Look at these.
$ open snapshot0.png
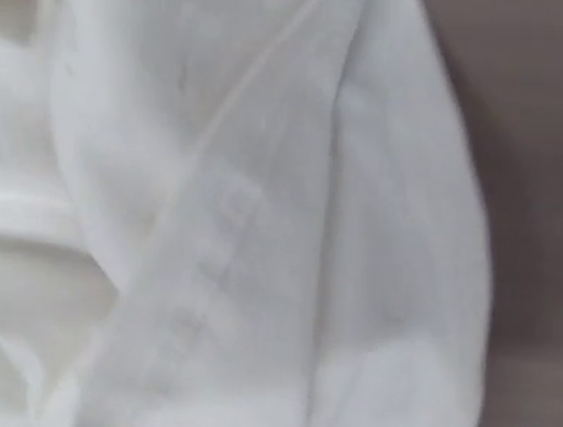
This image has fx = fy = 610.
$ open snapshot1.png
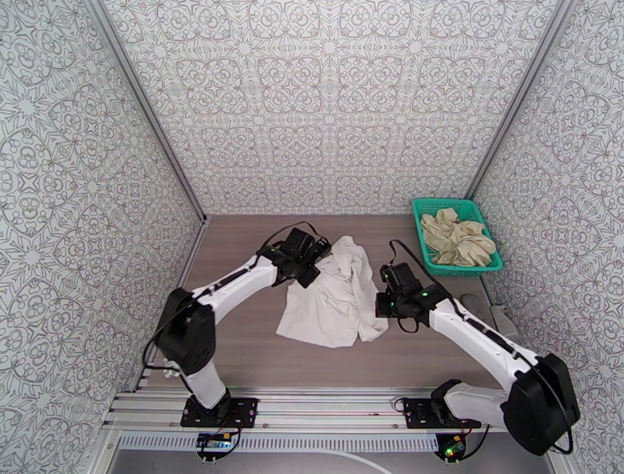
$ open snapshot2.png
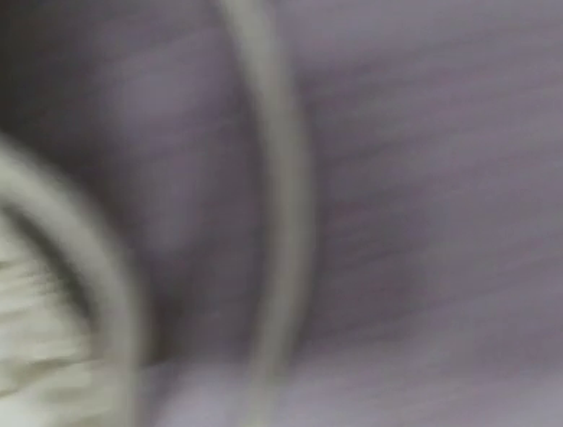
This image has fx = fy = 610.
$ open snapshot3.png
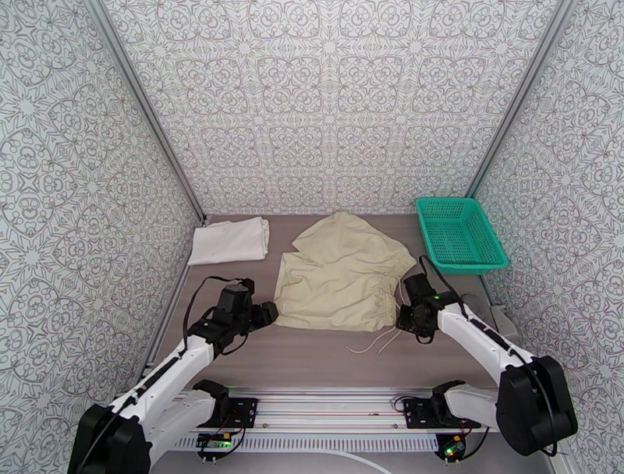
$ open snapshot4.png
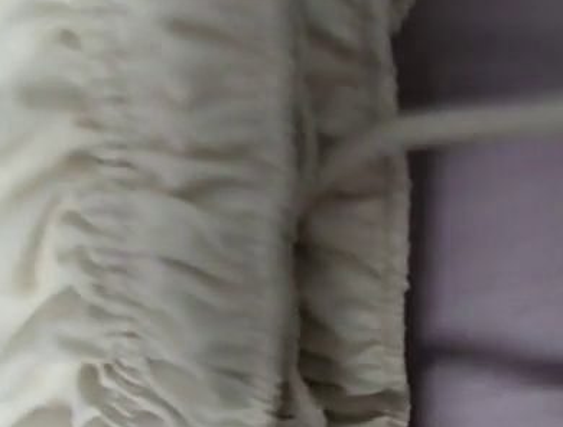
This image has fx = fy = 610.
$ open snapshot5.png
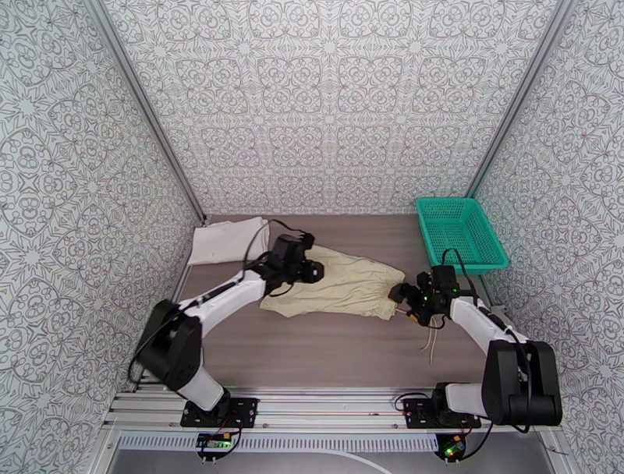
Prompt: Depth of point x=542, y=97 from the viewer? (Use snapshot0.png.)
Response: The camera is separated from point x=542, y=97 by 172 millimeters.

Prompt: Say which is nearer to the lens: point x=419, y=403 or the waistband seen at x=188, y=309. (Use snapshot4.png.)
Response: Between the waistband seen at x=188, y=309 and point x=419, y=403, the nearer to the camera turns out to be the waistband seen at x=188, y=309.

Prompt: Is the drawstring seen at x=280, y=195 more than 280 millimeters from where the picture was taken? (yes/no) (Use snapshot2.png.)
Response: no

